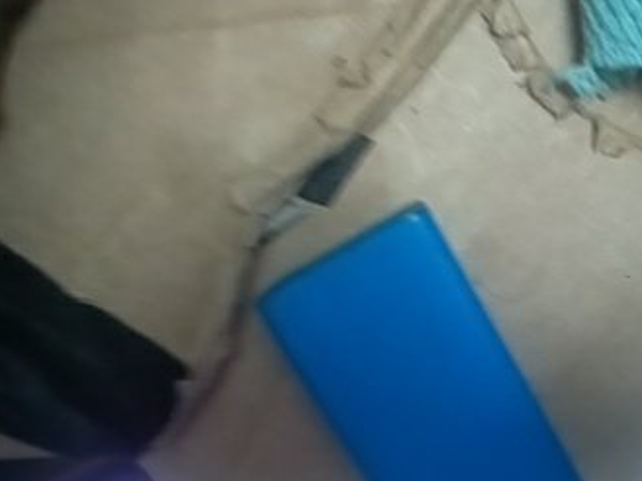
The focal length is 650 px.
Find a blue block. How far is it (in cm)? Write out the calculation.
Pixel: (394, 347)
Opposite edges: (353, 457), (516, 364)
Apparent span = √((516 - 353)² + (457 - 364)²) = 188 px
Physical span ≈ 2.9 cm
Distance = focal length × physical span / apparent span = 650 × 2.9 / 188 = 10.0 cm
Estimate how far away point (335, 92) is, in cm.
10.6
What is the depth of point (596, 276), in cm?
11.2
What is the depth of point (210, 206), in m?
0.108
